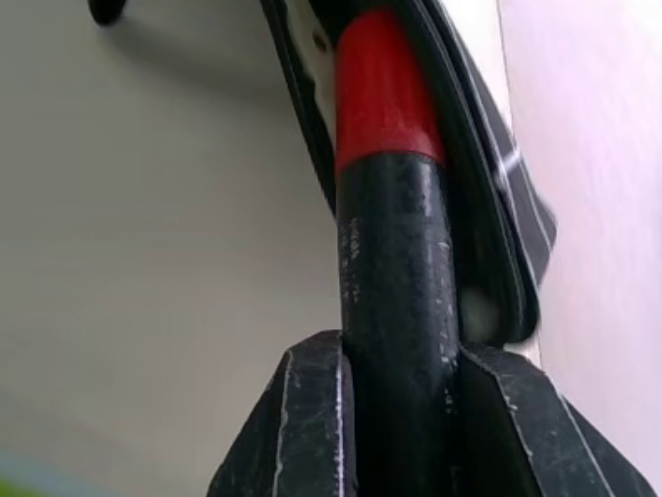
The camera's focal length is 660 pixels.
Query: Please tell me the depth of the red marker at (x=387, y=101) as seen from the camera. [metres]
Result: The depth is 0.107m.
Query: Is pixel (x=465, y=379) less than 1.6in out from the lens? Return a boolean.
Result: False
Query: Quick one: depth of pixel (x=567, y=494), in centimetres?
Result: That's 5.9cm.
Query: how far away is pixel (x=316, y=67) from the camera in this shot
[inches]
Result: Estimated at 5.1in.
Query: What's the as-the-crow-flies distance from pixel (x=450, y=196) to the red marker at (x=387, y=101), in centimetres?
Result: 1.9cm
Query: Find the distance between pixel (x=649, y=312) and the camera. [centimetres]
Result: 26.4cm, roughly.
